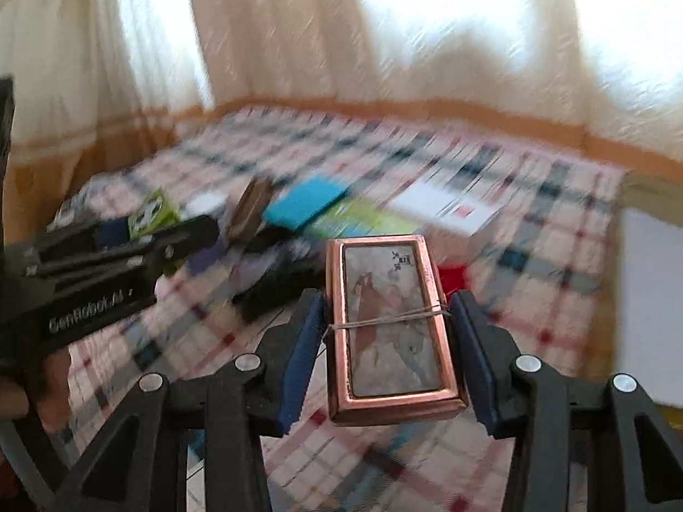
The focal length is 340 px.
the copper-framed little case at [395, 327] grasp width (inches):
1.4
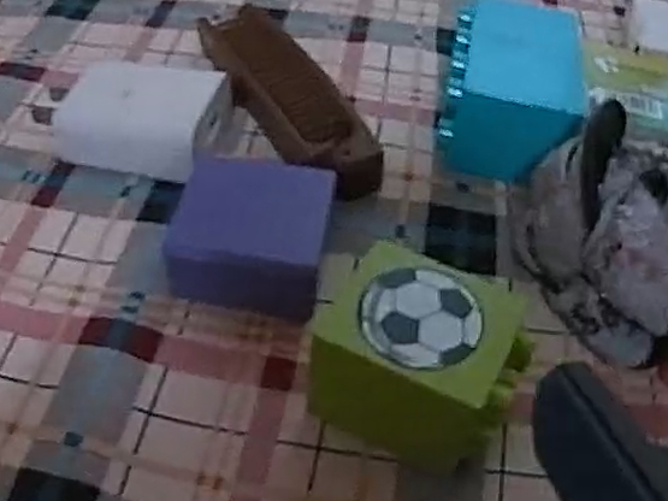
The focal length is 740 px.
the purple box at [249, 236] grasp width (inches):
1.6
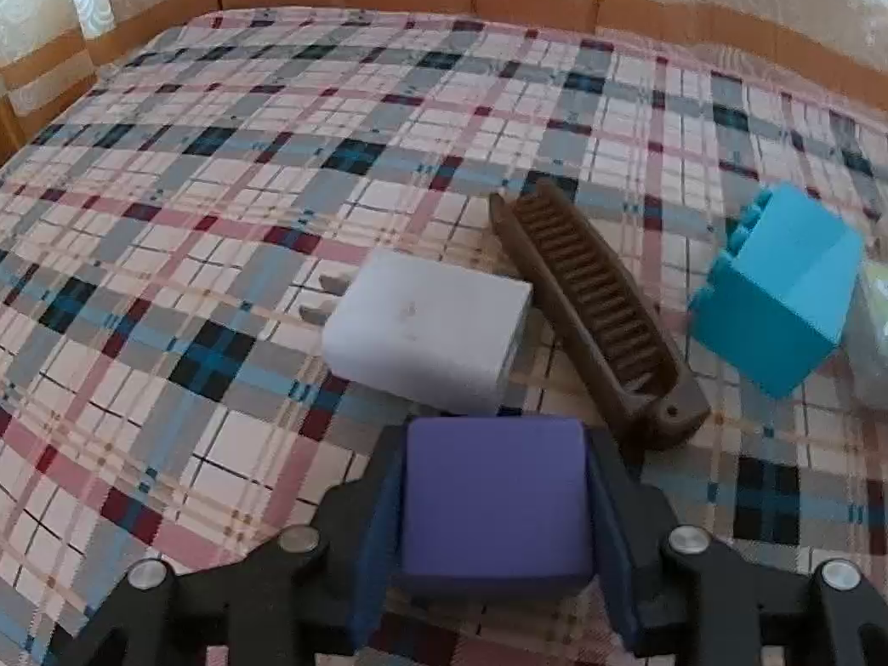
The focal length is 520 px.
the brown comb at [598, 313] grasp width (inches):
1.1
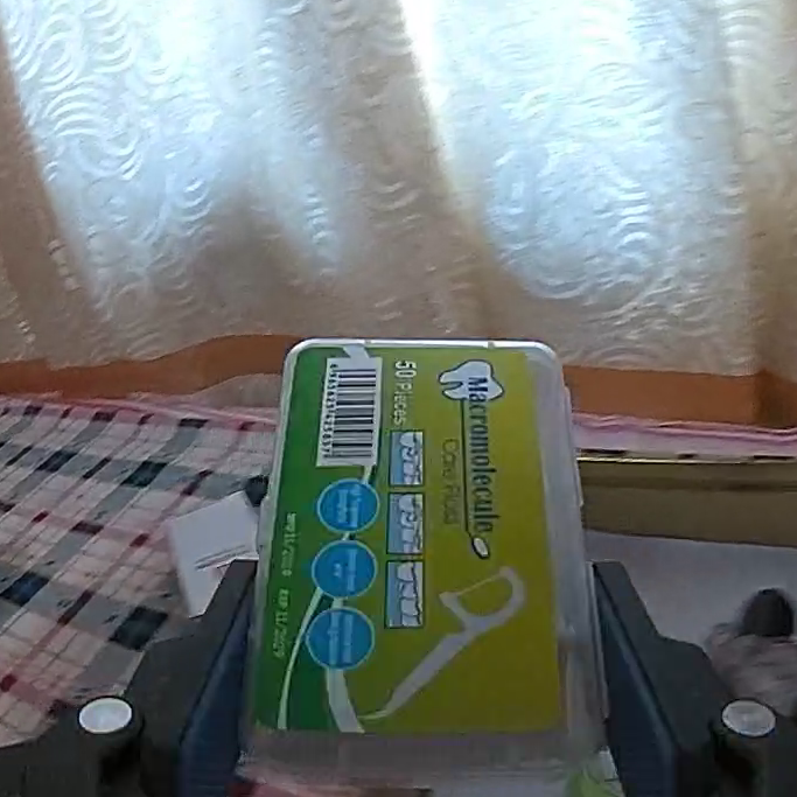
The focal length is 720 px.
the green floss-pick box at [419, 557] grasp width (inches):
2.0
